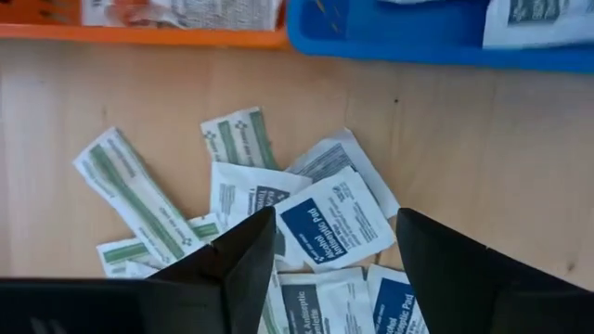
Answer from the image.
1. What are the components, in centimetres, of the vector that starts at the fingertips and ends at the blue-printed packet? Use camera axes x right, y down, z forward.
(0.6, 0.7, 4.1)
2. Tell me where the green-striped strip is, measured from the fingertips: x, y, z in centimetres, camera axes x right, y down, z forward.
(-11.1, -1.0, 6.4)
